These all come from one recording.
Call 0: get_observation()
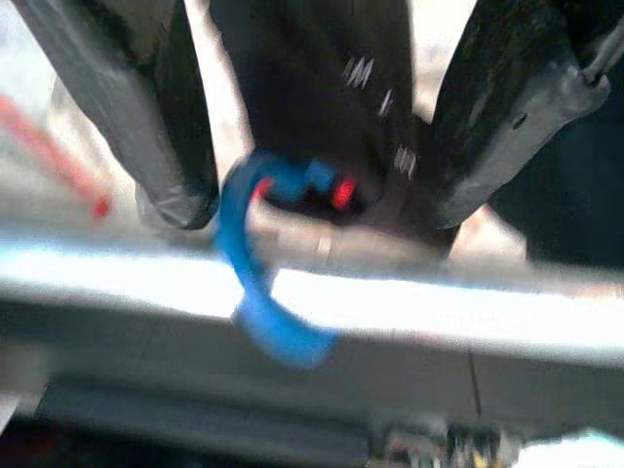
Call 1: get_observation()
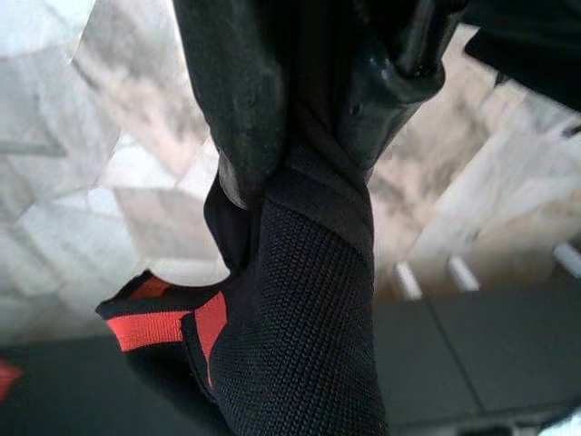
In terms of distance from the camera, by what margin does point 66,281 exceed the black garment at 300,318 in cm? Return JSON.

{"result_cm": 105.1}

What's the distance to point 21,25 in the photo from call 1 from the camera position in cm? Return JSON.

{"result_cm": 68.3}

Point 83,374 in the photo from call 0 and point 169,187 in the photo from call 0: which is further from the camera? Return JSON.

{"result": "point 83,374 in the photo from call 0"}

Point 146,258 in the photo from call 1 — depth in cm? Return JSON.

{"result_cm": 108.3}

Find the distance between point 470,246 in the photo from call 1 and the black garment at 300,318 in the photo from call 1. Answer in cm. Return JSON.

{"result_cm": 133.1}

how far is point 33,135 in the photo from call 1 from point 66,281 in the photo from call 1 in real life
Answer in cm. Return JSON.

{"result_cm": 48.7}

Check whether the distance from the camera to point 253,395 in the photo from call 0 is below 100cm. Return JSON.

{"result": true}

